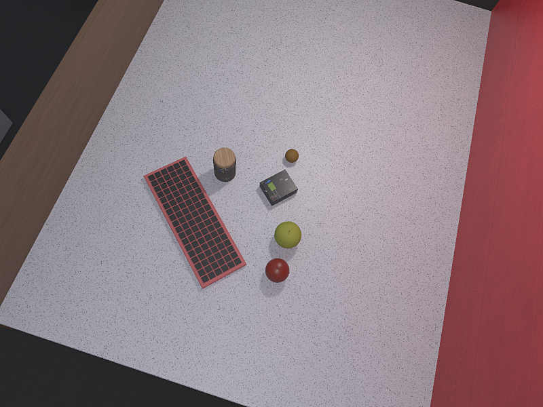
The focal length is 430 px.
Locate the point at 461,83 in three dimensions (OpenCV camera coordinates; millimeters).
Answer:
(624, -395, 1420)

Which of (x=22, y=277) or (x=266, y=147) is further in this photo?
(x=266, y=147)

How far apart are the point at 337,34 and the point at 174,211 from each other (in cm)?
80.9

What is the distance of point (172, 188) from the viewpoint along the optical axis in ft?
3.92

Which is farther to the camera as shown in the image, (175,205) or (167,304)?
(175,205)

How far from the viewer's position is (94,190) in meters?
1.19

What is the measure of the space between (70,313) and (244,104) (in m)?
0.75

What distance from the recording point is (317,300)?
1.13 meters

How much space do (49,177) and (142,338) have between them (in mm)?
470

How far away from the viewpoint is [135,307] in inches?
43.00

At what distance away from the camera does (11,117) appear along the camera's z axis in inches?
86.20

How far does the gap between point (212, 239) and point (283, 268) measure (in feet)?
0.68

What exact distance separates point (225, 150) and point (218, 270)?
317 millimetres

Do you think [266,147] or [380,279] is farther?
[266,147]

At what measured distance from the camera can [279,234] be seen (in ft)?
3.70

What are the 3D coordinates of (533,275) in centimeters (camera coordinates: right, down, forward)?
(49.5, 13.6, 81.8)

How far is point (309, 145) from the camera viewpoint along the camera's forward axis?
1.29 m

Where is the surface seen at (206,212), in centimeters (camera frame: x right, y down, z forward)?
(-17.8, 2.5, 118.0)

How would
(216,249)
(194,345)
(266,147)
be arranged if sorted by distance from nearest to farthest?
(194,345), (216,249), (266,147)

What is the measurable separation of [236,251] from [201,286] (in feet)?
0.42

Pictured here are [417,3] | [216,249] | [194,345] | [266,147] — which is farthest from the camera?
[417,3]

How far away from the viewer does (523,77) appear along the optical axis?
112.3 centimetres

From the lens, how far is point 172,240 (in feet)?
3.81
